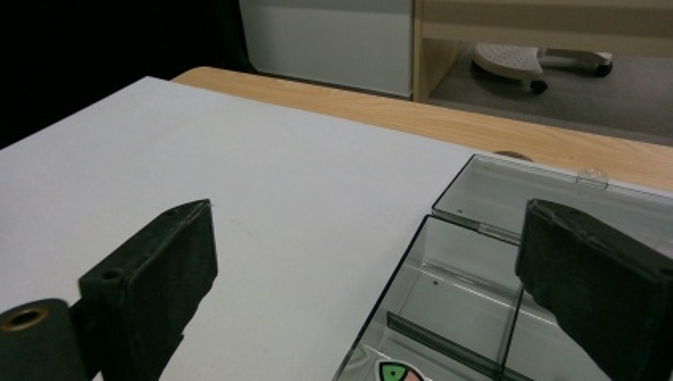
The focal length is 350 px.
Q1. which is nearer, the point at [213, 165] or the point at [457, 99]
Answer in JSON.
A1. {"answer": "point at [213, 165]"}

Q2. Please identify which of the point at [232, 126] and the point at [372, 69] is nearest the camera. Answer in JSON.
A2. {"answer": "point at [232, 126]"}

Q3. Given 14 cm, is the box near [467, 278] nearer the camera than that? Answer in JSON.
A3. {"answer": false}

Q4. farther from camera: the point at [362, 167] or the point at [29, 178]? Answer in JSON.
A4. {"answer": "point at [29, 178]"}

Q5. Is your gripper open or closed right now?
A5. It is open.

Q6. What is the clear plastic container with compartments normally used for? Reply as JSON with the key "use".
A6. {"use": "storing and sorting small items"}

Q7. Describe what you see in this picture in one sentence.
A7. Two black gripper fingers are above a white surface on a wooden table, with a transparent divided plastic box on the right and part of a wheeled chair base on the floor in the background.

